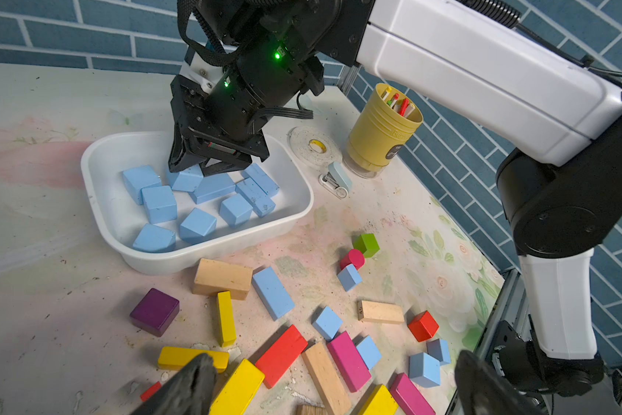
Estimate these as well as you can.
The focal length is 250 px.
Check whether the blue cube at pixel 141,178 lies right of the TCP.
No
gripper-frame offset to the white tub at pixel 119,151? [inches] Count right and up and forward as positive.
(-9.7, 0.8, 8.8)
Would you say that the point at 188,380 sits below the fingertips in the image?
Yes
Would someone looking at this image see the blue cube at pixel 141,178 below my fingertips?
No
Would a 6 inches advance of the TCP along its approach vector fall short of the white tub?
Yes
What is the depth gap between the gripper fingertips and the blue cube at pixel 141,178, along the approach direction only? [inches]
8.8
